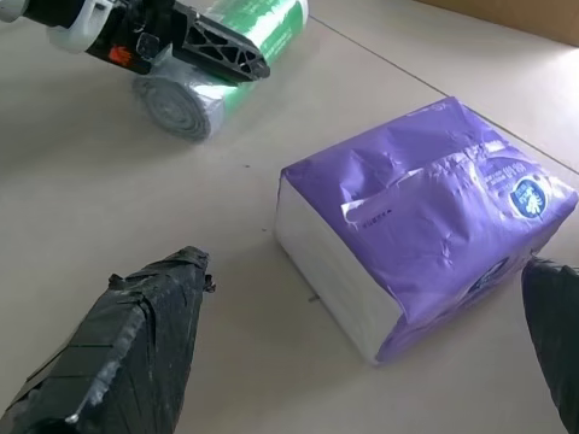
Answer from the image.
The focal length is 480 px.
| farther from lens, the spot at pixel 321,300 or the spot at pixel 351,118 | The spot at pixel 351,118. |
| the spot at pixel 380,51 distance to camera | 39.2 cm. |
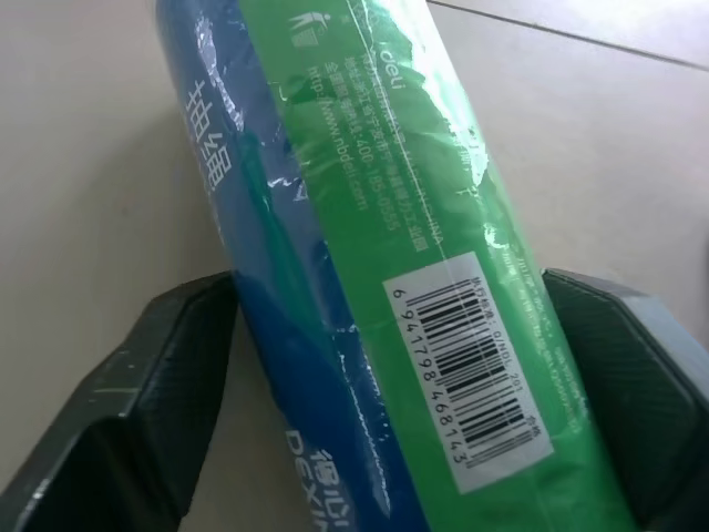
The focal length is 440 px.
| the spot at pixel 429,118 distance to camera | 7.1 cm. |
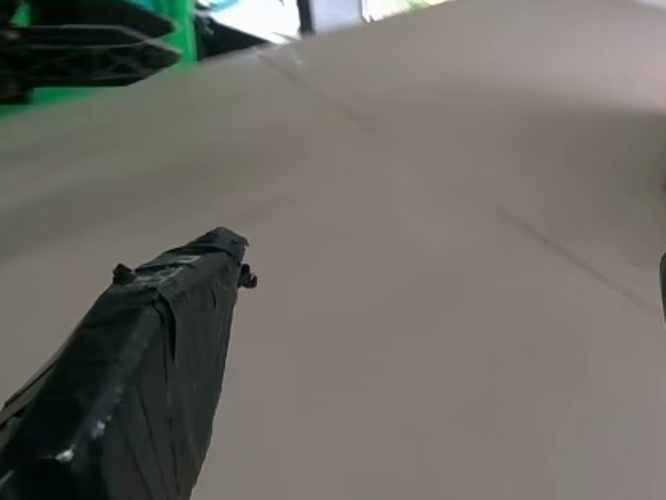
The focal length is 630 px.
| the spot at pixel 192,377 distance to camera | 8.1 cm. |
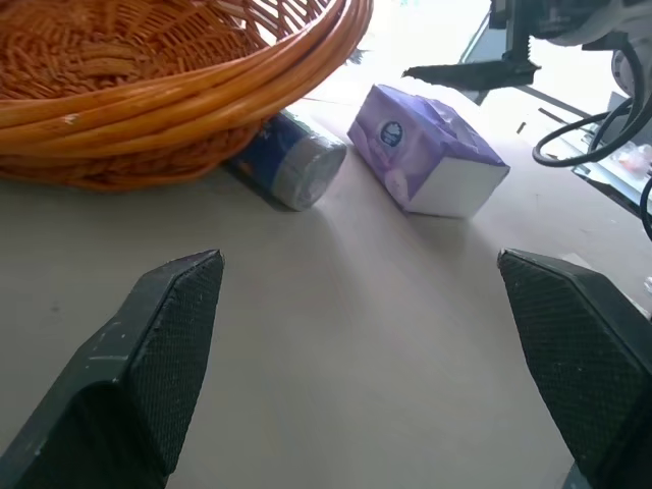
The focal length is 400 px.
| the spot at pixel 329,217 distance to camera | 24.1 cm. |
